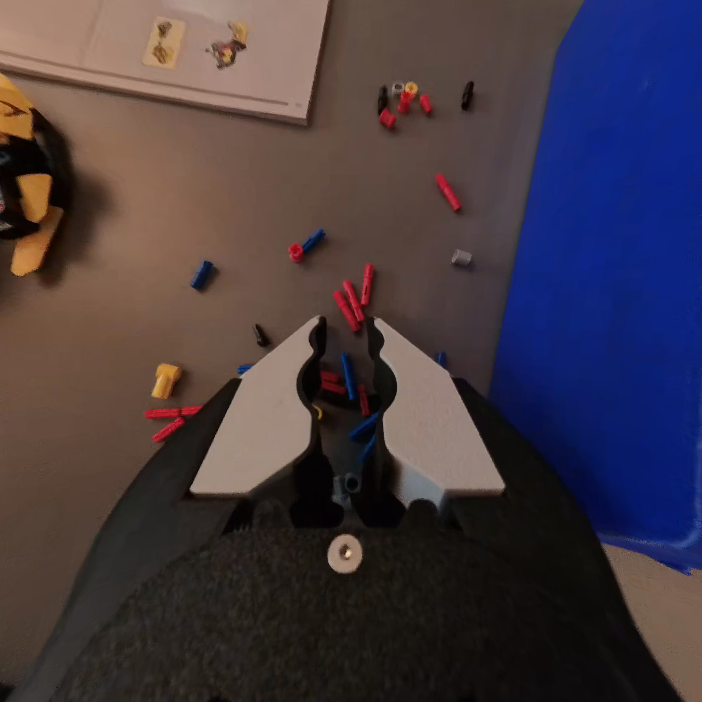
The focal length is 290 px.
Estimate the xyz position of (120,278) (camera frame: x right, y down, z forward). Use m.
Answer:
(-0.119, -0.038, 0.153)

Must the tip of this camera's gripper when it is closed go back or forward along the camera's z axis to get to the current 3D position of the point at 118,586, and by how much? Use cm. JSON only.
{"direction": "back", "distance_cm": 10.3}

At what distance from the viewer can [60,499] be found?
13.4 centimetres

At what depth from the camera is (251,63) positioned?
0.176 m

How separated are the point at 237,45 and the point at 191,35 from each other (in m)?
0.027

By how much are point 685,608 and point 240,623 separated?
22.7 cm

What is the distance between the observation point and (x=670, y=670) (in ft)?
0.462

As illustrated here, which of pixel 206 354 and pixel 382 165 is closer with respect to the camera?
pixel 206 354

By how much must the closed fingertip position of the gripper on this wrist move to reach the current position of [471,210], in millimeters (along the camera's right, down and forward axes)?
(72, -68, 21)

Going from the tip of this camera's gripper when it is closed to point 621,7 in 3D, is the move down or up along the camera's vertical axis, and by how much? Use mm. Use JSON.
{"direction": "up", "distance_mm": 126}

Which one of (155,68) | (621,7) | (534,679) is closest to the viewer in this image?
(534,679)

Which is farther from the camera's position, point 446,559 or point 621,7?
point 621,7

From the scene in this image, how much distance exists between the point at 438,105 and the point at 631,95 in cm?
11.4

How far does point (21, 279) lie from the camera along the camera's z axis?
0.149 metres

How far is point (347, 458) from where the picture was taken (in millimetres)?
146

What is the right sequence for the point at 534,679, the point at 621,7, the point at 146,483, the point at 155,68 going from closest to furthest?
the point at 534,679 < the point at 146,483 < the point at 621,7 < the point at 155,68

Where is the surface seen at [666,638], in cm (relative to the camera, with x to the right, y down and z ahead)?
(15.3, 14.0, 14.3)

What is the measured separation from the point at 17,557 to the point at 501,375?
0.772ft

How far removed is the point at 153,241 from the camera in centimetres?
15.7

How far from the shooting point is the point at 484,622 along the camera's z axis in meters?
0.042

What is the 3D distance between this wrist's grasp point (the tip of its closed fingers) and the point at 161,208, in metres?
0.120

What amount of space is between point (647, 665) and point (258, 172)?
0.215 metres

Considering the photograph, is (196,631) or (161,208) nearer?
(196,631)

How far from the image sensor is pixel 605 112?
11.2cm

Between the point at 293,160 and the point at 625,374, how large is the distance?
0.182 meters

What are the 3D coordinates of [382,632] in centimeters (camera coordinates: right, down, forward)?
(0.4, 4.0, 4.1)

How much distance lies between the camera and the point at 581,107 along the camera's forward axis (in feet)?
0.440
